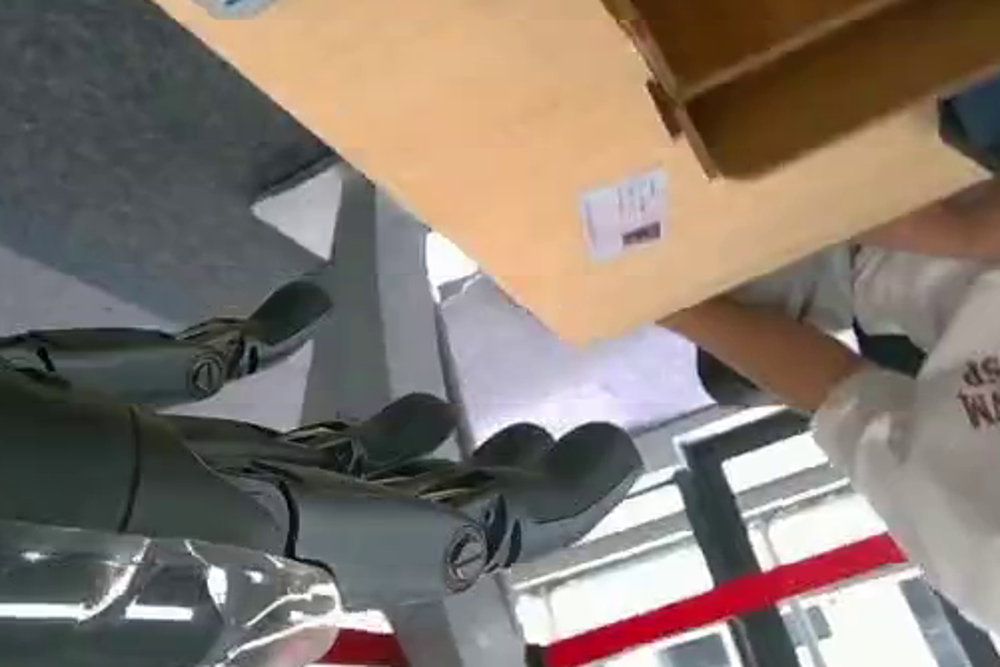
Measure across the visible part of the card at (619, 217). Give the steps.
Real size ≈ 5.4 cm
Endpoints: (582, 229), (664, 204)
Apparent size = sqrt((664 - 582)^2 + (229 - 204)^2) = 86 px
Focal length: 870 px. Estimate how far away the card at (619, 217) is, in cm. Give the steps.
Depth = focal length * real size / apparent size = 870 * 5.4 / 86 = 54.6 cm
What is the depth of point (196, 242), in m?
1.647
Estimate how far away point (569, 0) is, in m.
0.375
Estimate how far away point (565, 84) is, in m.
0.423
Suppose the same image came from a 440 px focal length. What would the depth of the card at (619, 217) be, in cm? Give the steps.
Depth = focal length * real size / apparent size = 440 * 5.4 / 86 = 27.6 cm
